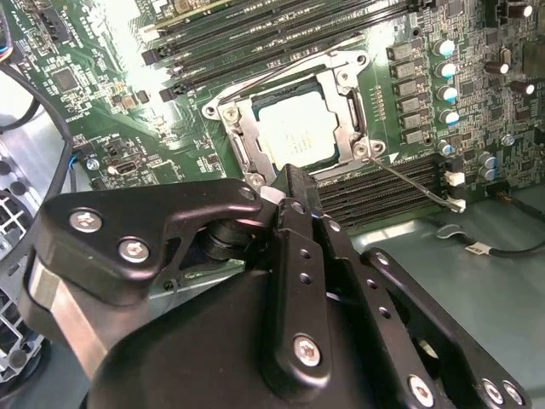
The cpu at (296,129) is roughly 4.9 centimetres across.
